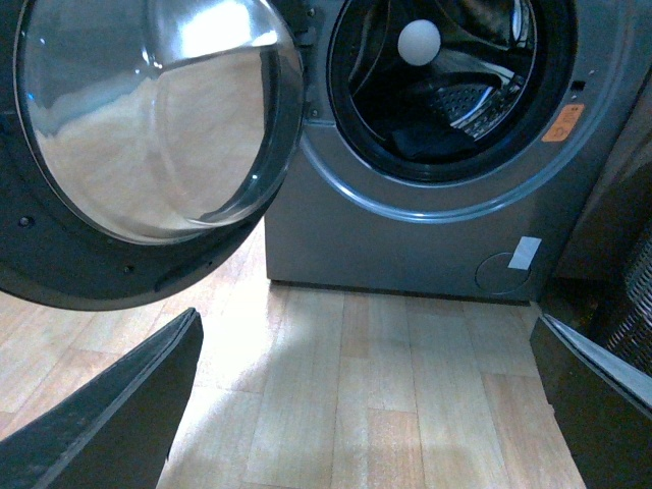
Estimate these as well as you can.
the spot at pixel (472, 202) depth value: 77.6 centimetres
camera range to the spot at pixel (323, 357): 77.9 centimetres
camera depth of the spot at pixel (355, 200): 79.8 centimetres
